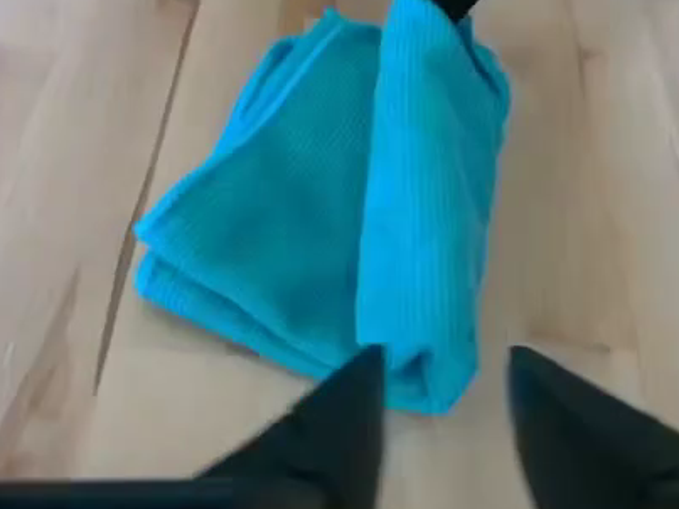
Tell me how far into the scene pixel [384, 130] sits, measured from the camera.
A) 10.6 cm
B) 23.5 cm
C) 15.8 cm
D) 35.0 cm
C)

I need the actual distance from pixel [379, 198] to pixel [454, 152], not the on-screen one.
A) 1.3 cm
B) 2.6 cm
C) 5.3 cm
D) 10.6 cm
B)

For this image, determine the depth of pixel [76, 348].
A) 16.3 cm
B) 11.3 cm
A)

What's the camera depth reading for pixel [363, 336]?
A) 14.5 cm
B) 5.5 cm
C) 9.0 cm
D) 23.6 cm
A)

